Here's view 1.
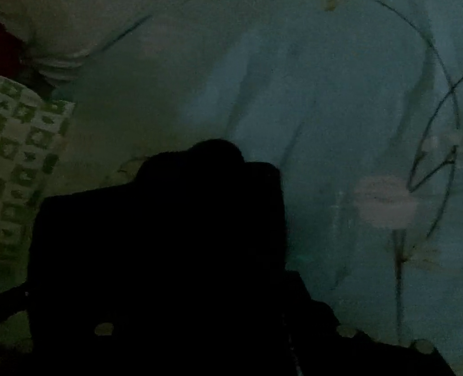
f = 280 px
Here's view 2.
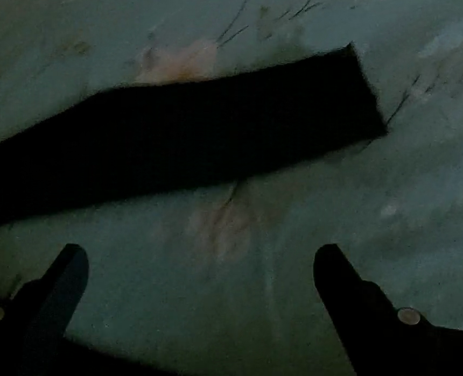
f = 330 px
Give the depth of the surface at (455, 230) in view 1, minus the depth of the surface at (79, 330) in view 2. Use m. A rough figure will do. -0.09 meters
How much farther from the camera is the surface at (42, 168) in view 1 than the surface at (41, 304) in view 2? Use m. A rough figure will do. 0.32 meters
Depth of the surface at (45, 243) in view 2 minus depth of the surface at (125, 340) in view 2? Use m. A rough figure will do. 0.04 meters
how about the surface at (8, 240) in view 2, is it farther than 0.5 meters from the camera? no
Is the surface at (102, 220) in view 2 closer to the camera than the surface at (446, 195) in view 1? no
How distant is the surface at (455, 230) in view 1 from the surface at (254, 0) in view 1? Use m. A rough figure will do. 0.22 meters
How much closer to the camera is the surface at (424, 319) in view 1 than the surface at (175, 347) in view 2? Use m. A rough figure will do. 0.09 meters
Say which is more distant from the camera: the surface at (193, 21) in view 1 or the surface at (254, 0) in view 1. the surface at (193, 21) in view 1
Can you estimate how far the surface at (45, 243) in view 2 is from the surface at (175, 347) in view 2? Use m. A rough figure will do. 0.13 meters
